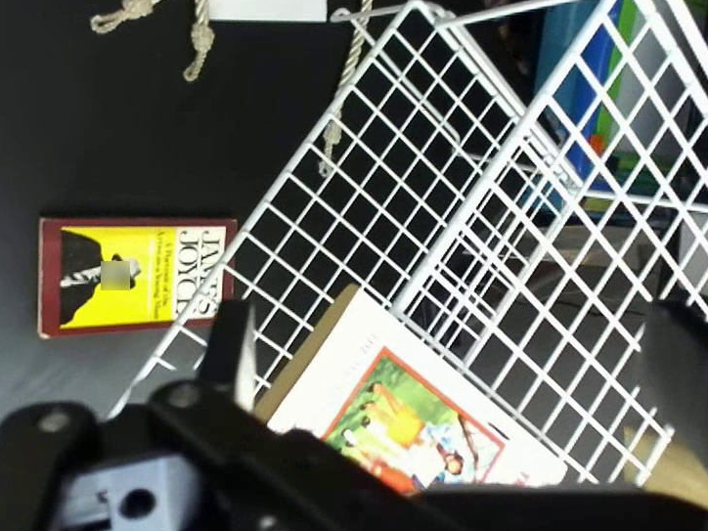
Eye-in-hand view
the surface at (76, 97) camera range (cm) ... 59.7
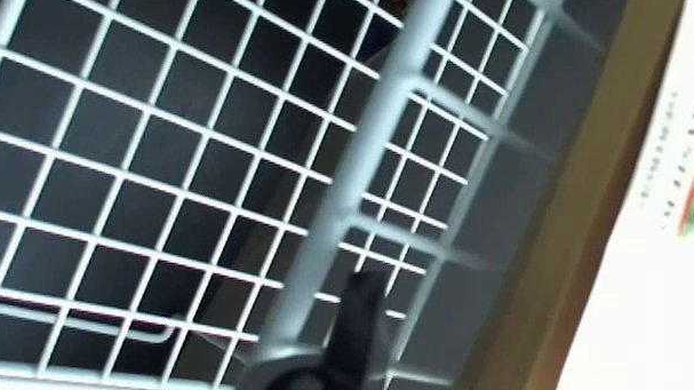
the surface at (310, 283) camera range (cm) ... 15.8
